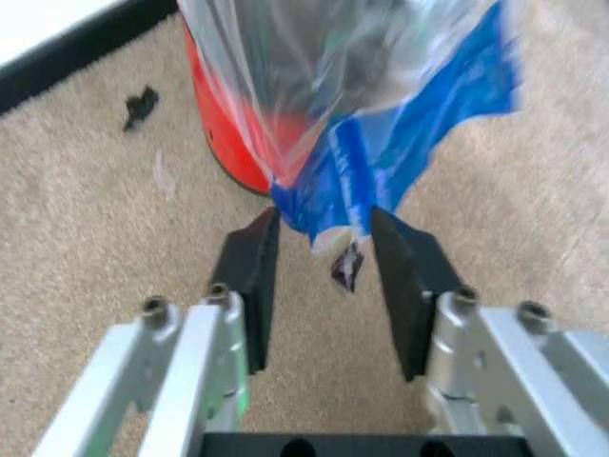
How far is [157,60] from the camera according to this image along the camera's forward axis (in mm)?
511

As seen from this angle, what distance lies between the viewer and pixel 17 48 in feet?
1.352

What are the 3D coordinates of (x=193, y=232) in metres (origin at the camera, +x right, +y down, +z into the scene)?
(-0.158, 0.003, 0.444)

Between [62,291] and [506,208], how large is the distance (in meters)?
0.672

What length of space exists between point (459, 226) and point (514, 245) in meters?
0.094

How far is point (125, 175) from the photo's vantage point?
0.454 metres

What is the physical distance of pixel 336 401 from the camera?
0.402 m

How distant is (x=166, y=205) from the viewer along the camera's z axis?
450 mm

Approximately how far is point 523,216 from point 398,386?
31.3 centimetres

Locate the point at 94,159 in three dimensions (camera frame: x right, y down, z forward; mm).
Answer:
(-309, -78, 454)

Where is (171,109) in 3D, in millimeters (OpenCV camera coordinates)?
(-210, -144, 492)

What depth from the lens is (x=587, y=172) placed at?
0.555 m

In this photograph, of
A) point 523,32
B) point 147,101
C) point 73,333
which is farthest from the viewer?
point 523,32

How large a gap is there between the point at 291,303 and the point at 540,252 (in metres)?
0.411

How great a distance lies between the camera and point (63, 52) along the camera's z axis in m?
0.452

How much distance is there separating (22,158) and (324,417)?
1.647 ft

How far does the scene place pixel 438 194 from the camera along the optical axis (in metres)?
0.507

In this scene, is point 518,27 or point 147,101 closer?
point 147,101

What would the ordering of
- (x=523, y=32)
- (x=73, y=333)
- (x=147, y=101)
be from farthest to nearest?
1. (x=523, y=32)
2. (x=147, y=101)
3. (x=73, y=333)

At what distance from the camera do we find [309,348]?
0.416 meters

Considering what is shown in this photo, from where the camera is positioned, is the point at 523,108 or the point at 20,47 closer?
the point at 20,47

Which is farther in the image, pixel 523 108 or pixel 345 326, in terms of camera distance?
pixel 523 108
